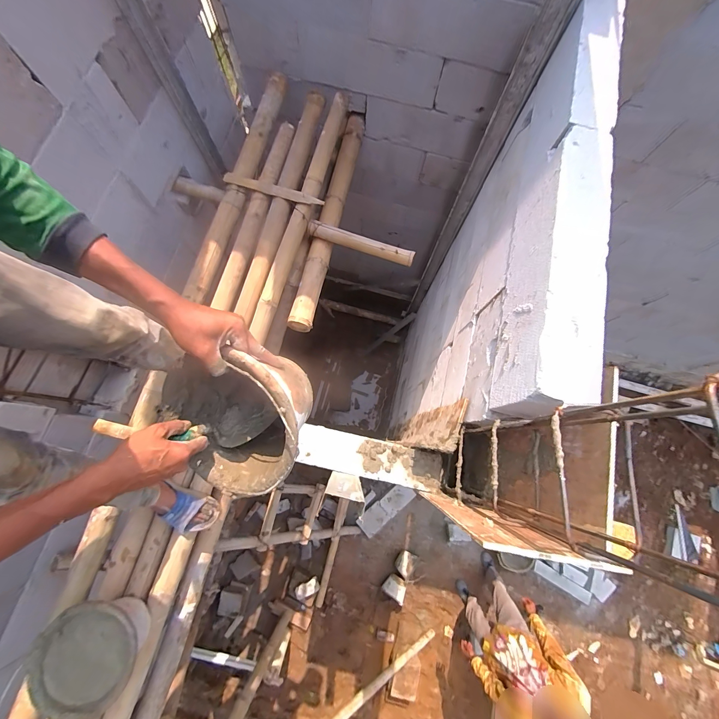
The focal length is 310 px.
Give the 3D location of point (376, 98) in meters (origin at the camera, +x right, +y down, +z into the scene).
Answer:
(0.079, -1.166, 1.413)

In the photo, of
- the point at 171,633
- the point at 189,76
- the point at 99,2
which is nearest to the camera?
the point at 99,2

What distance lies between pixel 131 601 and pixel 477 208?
189.7 cm

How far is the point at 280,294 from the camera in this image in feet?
4.068

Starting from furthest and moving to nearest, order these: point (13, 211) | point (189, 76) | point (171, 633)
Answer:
point (189, 76) → point (171, 633) → point (13, 211)

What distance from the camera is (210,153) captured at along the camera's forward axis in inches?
56.27

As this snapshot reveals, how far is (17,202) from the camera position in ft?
1.106

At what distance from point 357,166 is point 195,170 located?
898 mm

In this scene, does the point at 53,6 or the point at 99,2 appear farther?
the point at 99,2

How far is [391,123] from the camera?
58.93 inches

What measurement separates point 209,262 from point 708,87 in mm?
1841

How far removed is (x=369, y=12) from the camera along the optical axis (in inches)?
45.12

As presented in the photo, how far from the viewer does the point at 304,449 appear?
88.2cm

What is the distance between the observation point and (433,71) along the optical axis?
4.143ft

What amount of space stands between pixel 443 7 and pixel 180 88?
97.0cm

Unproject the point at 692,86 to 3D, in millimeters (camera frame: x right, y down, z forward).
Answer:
(1146, -937, 1070)

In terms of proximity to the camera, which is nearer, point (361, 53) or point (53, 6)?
point (53, 6)

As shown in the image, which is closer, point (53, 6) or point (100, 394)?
point (53, 6)

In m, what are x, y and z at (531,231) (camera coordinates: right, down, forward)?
(0.386, -0.288, 0.700)

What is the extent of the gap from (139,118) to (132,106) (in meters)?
0.033

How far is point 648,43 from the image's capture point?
39.61 inches

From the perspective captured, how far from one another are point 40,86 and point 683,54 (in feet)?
6.133

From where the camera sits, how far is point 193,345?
0.417 meters
